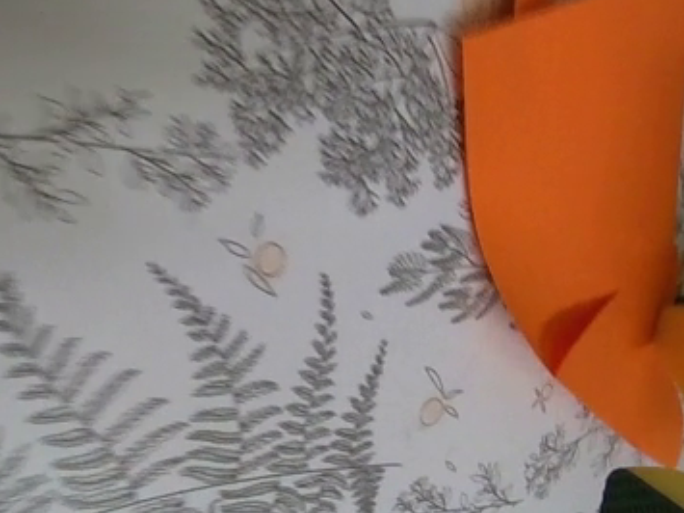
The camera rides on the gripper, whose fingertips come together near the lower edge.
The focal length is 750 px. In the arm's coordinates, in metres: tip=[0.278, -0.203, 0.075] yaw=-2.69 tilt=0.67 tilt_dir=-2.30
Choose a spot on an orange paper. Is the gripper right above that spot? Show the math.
Orange paper: at (575, 83)
Going straight down, the gripper lands at: (89, 360)
Error right in the picture ≈ 0.139 m
Error up in the picture ≈ 0.047 m
Picture right, in the arm's axes = (cos(yaw), sin(yaw)) = (cos(-2.69), sin(-2.69)) = (-0.900, -0.436)
Picture up, in the arm's axes = (-sin(yaw), cos(yaw)) = (0.436, -0.900)
Move = error right × picture right + error up × picture up = 0.139 × (-0.900, -0.436) + 0.047 × (0.436, -0.900) = (-0.105, -0.103) m
New position = tip + move = (0.278, -0.203) + (-0.105, -0.103) = (0.173, -0.306) m
Length of the move = √((-0.105)² + (-0.103)²) = 0.147 m
Lined up (within 0.02 m)? 0.147 ≥ 0.02, so no
